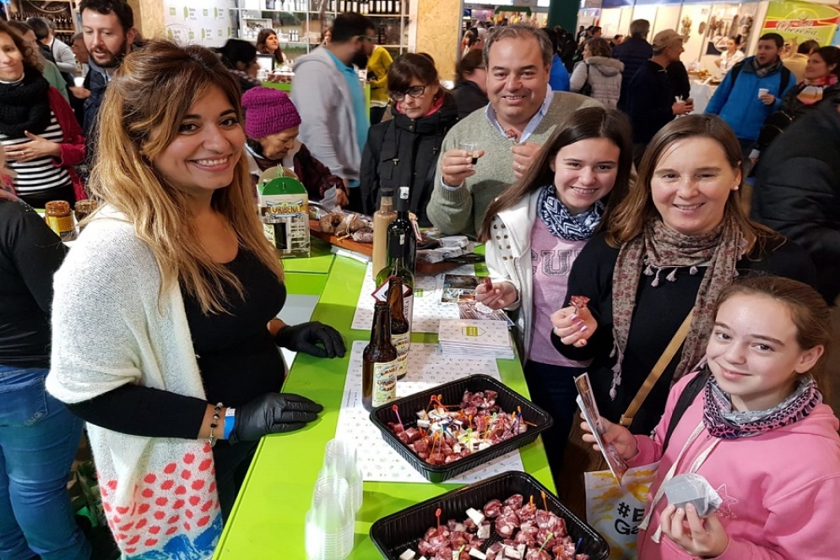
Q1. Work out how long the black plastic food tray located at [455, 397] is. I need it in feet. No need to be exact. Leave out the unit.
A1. 1

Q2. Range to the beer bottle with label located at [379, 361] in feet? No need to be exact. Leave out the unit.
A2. 5

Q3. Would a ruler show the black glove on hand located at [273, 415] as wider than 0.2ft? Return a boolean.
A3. True

